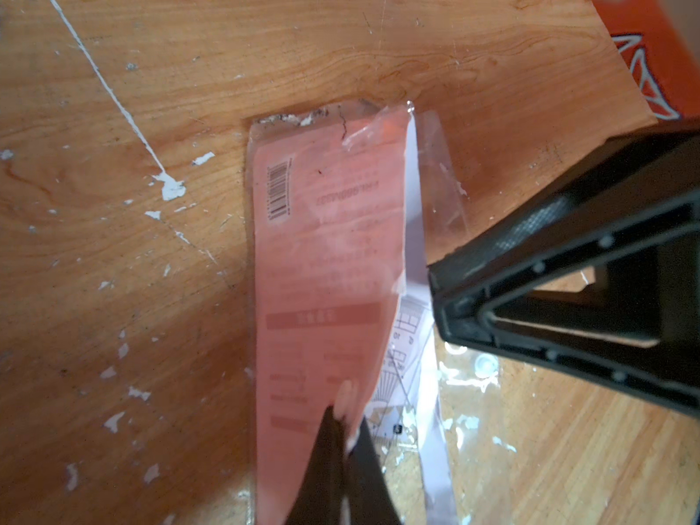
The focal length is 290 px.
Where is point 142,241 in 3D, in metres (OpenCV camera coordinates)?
(-0.090, -0.009, 0.124)

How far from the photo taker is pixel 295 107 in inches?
6.64

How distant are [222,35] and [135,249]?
12.1cm

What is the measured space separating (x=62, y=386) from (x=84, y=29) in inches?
5.86

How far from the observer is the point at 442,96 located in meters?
0.222

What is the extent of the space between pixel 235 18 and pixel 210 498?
0.740 feet

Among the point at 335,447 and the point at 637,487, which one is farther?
the point at 637,487

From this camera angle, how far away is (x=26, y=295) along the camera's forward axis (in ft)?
0.346

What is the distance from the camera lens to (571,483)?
19.1 centimetres

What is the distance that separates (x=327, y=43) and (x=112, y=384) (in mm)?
209

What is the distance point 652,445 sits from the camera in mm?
232

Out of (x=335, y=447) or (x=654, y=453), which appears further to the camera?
(x=654, y=453)

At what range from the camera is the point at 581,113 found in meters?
0.302

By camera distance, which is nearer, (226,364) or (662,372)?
(662,372)

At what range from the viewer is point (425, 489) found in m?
0.149

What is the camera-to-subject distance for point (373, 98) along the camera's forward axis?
0.194 m

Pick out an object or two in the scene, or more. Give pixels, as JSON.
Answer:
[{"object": "pink card insert", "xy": [327, 254]}]

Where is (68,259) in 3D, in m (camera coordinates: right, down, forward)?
(-0.111, -0.001, 0.113)
